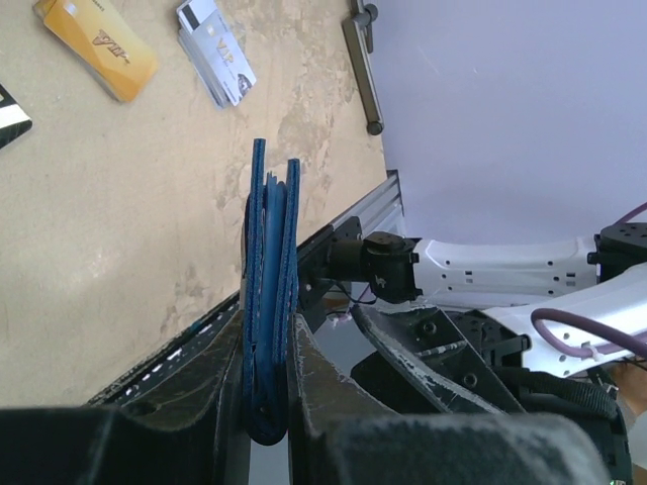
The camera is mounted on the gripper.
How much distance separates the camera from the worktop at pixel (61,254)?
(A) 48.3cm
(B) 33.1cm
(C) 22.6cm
(B)
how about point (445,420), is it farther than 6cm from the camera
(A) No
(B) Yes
(A)
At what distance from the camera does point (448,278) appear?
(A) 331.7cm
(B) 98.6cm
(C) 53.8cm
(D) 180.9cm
(C)
